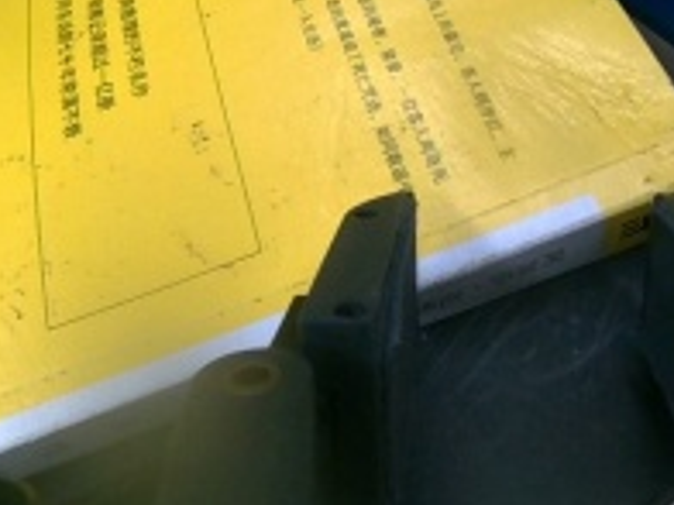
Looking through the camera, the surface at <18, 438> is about 10 centimetres away.
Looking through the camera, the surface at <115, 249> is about 11 centimetres away.
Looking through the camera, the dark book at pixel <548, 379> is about 10 centimetres away.
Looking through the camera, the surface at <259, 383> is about 7 centimetres away.
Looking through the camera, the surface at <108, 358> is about 10 centimetres away.
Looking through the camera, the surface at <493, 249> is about 10 centimetres away.
